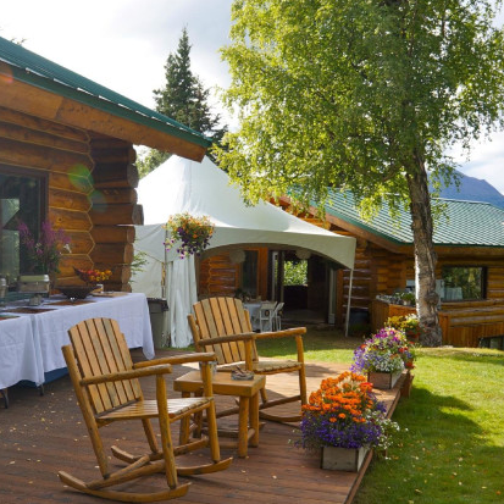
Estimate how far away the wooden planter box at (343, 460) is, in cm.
387.5
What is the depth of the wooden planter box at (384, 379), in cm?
614.5
